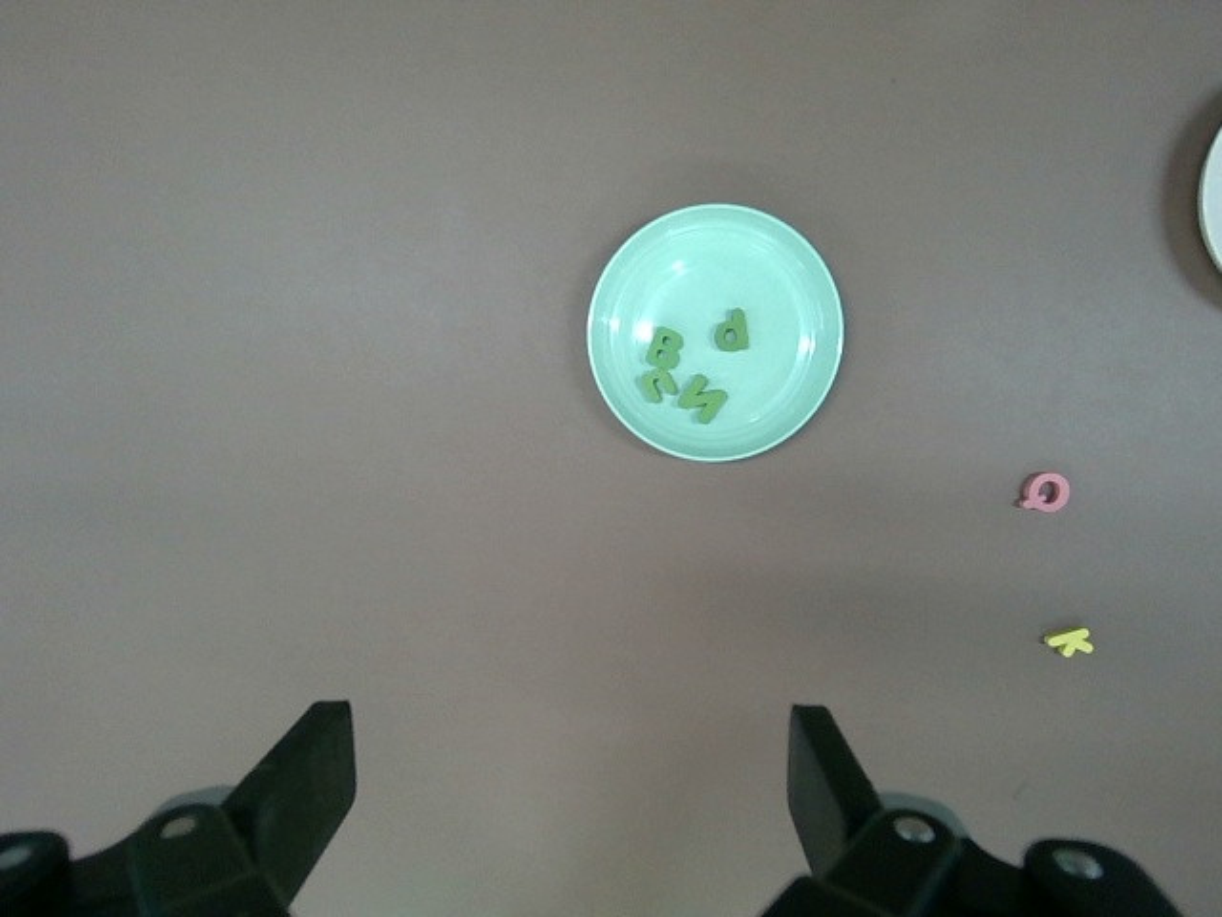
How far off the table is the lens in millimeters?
616
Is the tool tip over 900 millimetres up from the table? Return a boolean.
false
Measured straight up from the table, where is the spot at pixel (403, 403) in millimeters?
0
